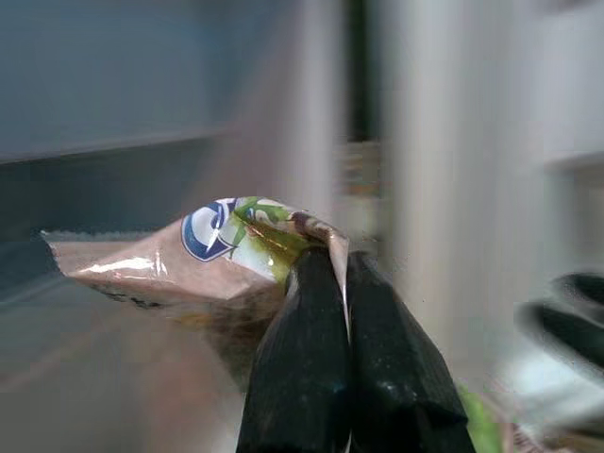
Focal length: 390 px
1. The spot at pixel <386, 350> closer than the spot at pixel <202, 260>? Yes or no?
yes
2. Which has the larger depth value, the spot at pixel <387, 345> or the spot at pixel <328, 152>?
the spot at pixel <328, 152>
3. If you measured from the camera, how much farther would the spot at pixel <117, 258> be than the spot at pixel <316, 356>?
3.3 cm
